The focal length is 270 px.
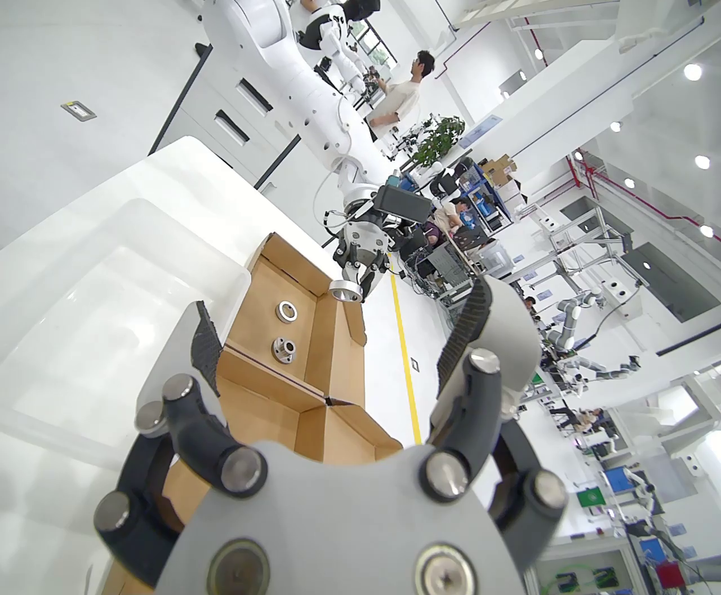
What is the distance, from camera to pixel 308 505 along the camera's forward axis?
5.3 centimetres

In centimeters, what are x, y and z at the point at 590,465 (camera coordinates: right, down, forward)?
(507.4, 373.5, 526.7)

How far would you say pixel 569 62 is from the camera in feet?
12.00

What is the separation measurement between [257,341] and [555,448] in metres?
6.78

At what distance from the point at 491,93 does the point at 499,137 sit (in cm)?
296.8

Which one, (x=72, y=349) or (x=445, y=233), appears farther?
(x=445, y=233)

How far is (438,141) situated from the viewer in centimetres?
479.3

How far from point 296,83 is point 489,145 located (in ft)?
16.34

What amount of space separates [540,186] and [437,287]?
14.578 feet

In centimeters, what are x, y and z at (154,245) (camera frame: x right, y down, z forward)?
(-31.2, -6.6, 42.8)

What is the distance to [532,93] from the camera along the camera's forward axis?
3945mm

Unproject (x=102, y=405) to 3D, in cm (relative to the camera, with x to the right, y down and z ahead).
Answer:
(-28.5, 13.7, 30.2)

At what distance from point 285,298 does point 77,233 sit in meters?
0.37

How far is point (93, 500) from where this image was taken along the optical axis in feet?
0.83

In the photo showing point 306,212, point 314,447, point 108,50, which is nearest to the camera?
point 314,447

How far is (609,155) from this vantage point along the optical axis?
512.0 cm

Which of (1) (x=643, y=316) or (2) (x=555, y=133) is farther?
(1) (x=643, y=316)

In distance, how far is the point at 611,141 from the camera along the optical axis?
4.90m

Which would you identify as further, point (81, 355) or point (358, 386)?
point (358, 386)

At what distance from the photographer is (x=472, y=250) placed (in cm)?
443.3

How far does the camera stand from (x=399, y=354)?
8.254ft

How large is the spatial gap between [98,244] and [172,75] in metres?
2.95

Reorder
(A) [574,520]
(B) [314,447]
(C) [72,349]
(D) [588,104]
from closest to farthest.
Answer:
(C) [72,349]
(B) [314,447]
(D) [588,104]
(A) [574,520]
